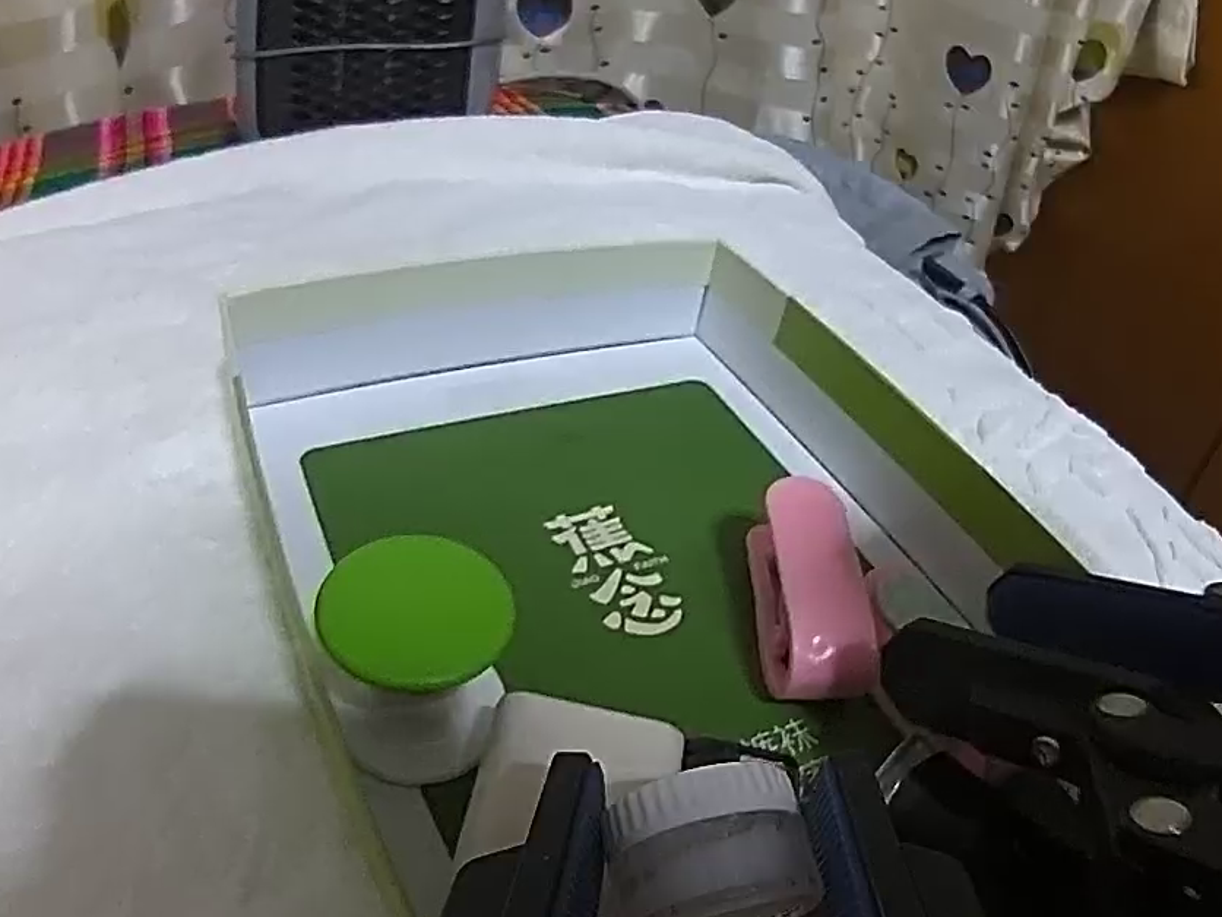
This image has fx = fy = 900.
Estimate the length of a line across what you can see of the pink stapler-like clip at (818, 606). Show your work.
Physical span ≈ 4.8 cm
Edges: (805, 477), (828, 699)
Apparent span = √((828 − 805)² + (699 − 477)²) = 223 px
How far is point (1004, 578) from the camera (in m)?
0.174
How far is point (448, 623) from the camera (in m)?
0.142
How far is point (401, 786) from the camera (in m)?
0.150
